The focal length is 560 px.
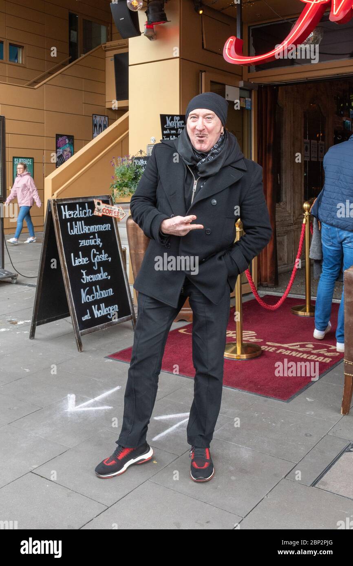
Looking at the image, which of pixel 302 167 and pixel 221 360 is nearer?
pixel 221 360

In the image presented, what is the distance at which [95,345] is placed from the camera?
5.21 m

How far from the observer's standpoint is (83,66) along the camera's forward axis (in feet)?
53.8

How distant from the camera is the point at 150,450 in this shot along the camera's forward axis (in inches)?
121

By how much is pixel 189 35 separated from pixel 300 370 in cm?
415

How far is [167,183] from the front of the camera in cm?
277

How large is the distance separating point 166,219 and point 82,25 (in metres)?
16.7

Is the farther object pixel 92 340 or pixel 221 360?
pixel 92 340

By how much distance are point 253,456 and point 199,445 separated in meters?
0.39

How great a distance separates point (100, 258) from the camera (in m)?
5.30

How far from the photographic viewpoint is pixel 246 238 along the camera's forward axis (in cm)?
286

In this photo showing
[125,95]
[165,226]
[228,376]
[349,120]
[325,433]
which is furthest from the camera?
[125,95]

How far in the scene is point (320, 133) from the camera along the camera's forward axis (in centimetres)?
984

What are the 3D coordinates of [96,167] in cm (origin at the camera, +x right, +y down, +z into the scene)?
(-183, -264, 1270)

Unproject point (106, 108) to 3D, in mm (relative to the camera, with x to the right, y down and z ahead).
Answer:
(-2166, -5411, 17266)

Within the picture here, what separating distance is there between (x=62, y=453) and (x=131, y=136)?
4.70 m

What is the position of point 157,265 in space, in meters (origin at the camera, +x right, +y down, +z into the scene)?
(-0.09, -0.09, 2.81)

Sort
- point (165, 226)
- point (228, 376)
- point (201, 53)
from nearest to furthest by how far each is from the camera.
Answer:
point (165, 226), point (228, 376), point (201, 53)

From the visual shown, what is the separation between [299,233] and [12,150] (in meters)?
8.91

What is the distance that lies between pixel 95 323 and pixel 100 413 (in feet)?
5.28

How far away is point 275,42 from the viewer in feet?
22.5

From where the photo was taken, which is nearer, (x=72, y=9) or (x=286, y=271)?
(x=286, y=271)

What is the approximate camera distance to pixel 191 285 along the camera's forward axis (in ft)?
9.31
